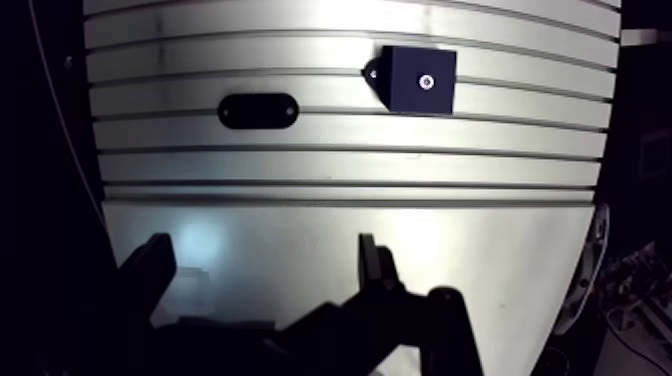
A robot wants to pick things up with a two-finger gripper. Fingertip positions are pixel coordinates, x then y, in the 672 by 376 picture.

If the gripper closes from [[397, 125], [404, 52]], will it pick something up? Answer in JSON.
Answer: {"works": false, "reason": "finger_hits_object"}

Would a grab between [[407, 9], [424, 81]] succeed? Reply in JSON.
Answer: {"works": false, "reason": "finger_hits_object"}

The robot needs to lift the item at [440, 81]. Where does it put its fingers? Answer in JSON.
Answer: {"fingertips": [[408, 115], [411, 39]]}

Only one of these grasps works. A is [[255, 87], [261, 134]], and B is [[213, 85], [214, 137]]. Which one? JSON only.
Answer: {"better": "A", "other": "slips"}

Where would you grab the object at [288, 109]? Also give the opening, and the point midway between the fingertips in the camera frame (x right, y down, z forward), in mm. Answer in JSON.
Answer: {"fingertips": [[254, 84], [254, 137]], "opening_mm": 68, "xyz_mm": [-99, -111, 473]}

